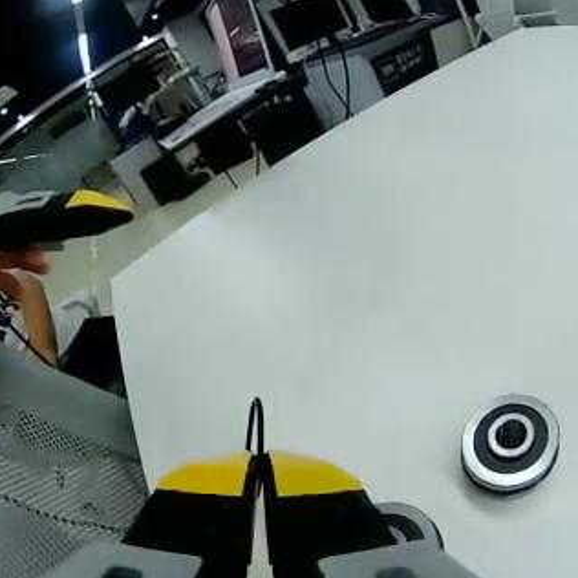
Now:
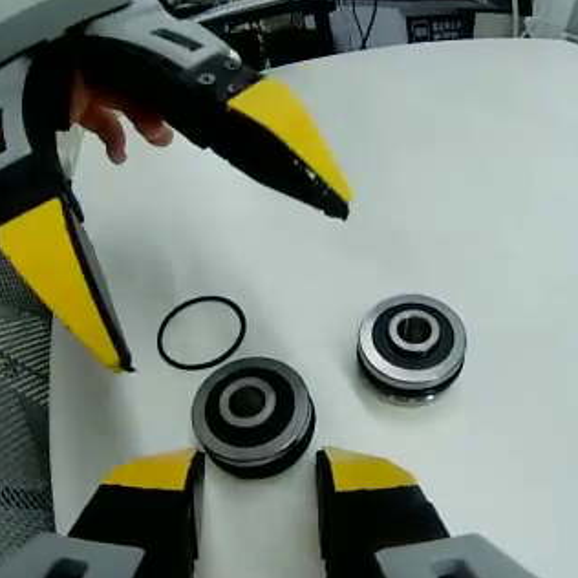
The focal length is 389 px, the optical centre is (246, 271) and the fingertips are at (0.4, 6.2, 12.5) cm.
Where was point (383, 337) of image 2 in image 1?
[484, 448]
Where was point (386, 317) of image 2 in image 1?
[484, 427]
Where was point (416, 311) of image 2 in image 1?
[510, 415]
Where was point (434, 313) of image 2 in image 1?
[525, 411]
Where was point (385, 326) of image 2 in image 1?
[483, 437]
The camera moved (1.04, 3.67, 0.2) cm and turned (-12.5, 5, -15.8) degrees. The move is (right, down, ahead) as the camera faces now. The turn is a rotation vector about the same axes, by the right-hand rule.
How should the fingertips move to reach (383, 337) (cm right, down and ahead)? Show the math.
In image 1: (484, 448)
Lens distortion: too large to triangulate
Depth ~ 13.4 cm
Right of the camera ~ 5.0 cm
Down from the camera ~ 2.4 cm
From the fingertips = (right, down, depth) - fingertips = (5.0, 2.4, 13.4) - (0.4, 6.2, 12.5) = (4.6, -3.8, 0.9) cm
Between the fingers? no
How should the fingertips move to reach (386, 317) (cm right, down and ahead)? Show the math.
In image 1: (484, 427)
Lens distortion: too large to triangulate
Depth ~ 14.0 cm
Right of the camera ~ 5.3 cm
Down from the camera ~ 1.7 cm
From the fingertips = (right, down, depth) - fingertips = (5.3, 1.7, 14.0) - (0.4, 6.2, 12.5) = (4.9, -4.5, 1.5) cm
Between the fingers? no
